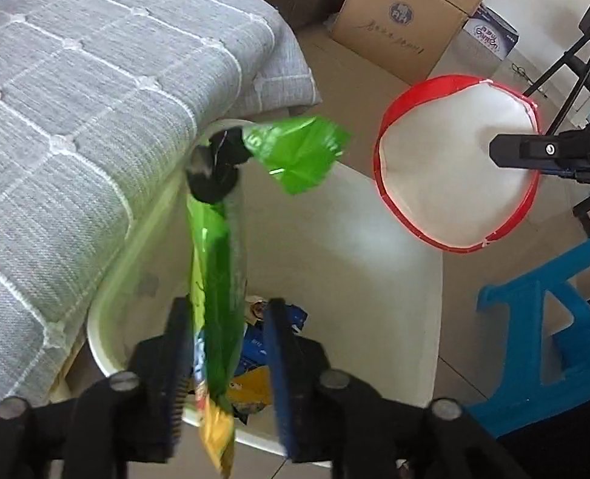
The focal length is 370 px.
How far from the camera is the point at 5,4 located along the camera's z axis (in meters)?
0.197

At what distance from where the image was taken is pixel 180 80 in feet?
0.697

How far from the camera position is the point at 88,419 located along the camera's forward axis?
2.34 inches

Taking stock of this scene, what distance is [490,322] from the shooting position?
0.677 metres

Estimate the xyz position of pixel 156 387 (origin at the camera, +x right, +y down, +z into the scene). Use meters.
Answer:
(-0.030, 0.034, 0.076)

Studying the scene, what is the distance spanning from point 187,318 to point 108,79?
17.2 cm

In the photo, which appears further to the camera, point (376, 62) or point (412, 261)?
point (376, 62)

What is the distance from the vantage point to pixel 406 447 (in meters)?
0.072

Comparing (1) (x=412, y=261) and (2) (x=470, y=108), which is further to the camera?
(1) (x=412, y=261)

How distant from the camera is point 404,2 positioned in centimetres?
85.7

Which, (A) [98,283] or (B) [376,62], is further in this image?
(B) [376,62]

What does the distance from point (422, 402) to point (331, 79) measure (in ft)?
2.709

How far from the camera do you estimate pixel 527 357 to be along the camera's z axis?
0.482 meters

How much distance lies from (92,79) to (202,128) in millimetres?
79

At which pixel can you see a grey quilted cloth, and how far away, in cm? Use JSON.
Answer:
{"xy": [0, 151], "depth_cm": 14.4}

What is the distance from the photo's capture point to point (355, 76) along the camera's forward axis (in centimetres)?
93.7

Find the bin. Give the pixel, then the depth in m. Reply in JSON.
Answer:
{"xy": [396, 272], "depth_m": 0.344}

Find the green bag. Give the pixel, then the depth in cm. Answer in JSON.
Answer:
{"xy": [217, 295], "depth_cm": 10.3}

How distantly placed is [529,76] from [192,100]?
267.3 centimetres

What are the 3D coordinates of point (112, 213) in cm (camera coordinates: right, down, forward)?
(-8.7, -1.2, 16.2)

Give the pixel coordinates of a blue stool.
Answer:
[565, 313]
